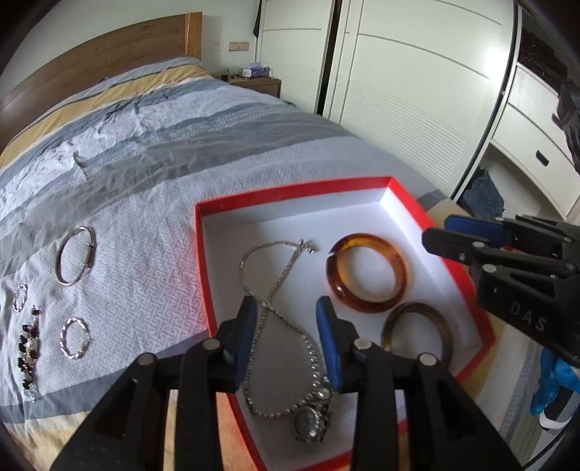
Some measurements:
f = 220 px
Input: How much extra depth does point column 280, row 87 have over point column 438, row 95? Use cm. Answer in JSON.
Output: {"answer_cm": 73.7}
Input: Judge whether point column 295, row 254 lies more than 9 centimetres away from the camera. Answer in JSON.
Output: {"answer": true}
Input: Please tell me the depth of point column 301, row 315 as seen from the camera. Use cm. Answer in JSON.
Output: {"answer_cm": 15.8}
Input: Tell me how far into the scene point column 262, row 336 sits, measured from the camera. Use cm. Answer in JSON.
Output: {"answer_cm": 14.6}
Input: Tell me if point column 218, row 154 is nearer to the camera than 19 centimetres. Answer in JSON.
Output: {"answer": false}
